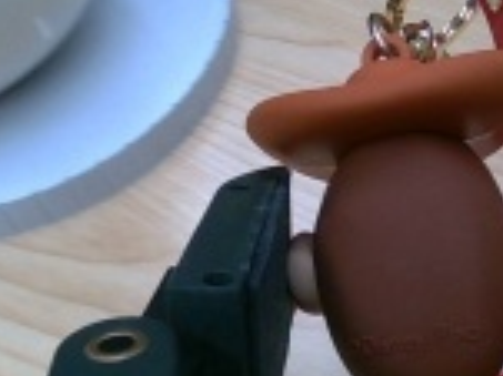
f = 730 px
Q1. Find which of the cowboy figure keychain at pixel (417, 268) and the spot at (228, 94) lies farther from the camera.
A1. the spot at (228, 94)

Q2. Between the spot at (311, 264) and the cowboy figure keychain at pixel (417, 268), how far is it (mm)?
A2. around 18 millimetres

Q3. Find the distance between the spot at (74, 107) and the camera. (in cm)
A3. around 24.2 centimetres

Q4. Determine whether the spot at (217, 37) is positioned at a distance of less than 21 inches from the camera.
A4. yep

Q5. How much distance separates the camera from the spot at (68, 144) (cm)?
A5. around 23.3 centimetres

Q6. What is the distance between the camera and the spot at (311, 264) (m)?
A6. around 0.094 metres

